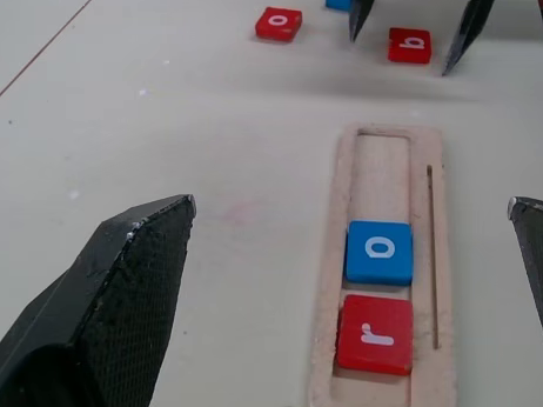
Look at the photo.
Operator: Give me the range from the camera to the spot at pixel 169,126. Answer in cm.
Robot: The camera is 27.8 centimeters from the spot at pixel 169,126.
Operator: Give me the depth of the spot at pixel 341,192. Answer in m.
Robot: The spot at pixel 341,192 sits about 0.240 meters away.
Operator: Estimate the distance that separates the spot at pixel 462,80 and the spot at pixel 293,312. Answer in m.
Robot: Roughly 0.200 meters.
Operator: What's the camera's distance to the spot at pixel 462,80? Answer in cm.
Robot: Roughly 29.6 centimeters from the viewpoint.
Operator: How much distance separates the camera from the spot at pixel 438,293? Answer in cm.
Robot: Roughly 20.2 centimeters.
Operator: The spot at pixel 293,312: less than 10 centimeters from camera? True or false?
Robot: False
